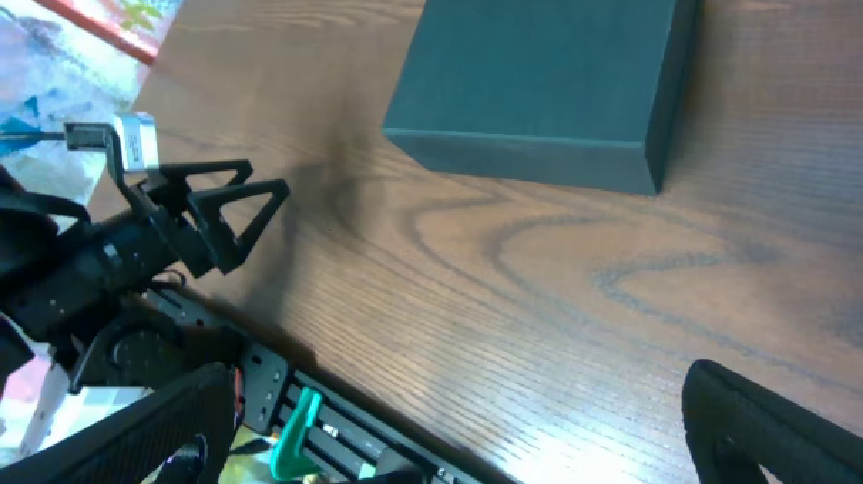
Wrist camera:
[request] can u tell if the box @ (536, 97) is left or right of gripper
[reply] right
[request] How far forward must the end effector still travel before its fingertips draw level with the box?
[reply] ~246 millimeters
[request] Say whether I should move up or down, in my camera's view, to point at the box.
[reply] up
